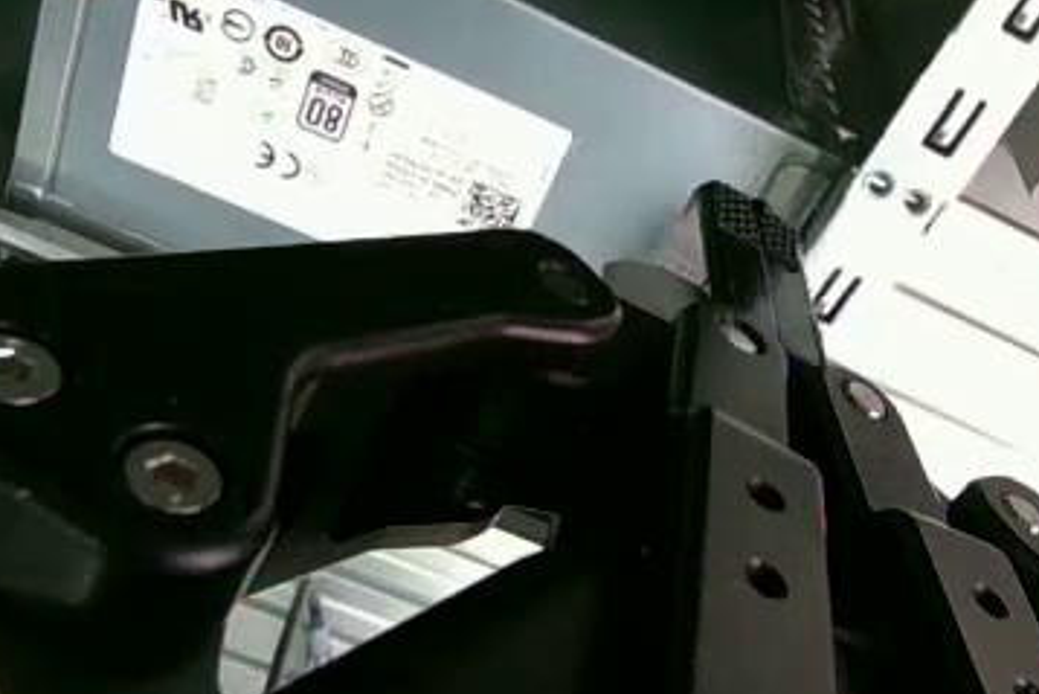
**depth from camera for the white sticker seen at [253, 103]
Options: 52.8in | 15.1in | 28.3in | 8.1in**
8.1in

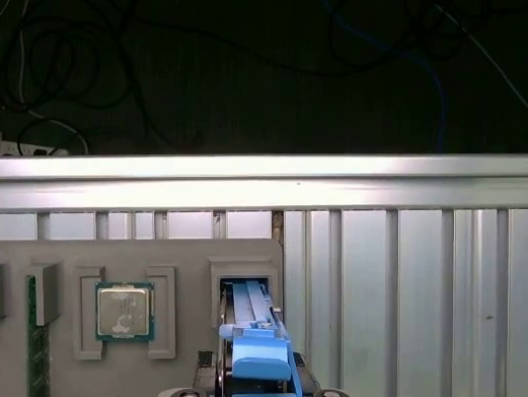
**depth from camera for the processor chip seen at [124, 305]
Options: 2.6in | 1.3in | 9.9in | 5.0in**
9.9in

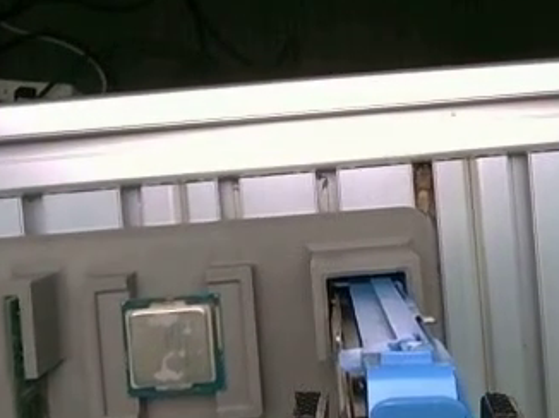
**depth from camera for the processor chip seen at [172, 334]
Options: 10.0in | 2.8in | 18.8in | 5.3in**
10.0in

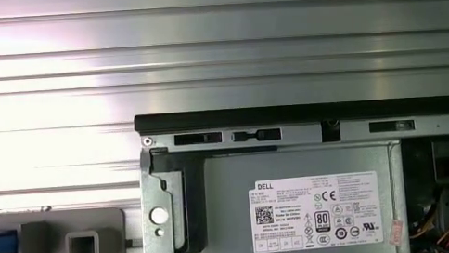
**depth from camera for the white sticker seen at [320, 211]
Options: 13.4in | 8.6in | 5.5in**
8.6in

